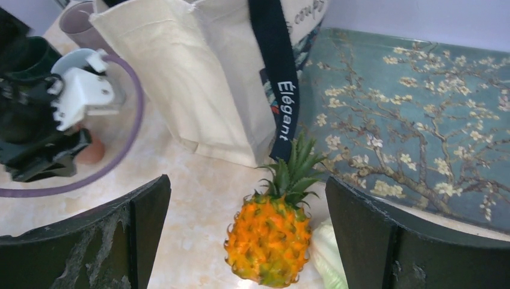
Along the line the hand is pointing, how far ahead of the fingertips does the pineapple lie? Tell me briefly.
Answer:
Looks like 0.8 inches.
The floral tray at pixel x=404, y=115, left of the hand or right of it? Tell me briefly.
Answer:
Confirmed: right.
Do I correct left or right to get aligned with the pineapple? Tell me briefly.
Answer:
The pineapple? right.
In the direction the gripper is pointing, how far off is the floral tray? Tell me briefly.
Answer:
9.0 inches forward.
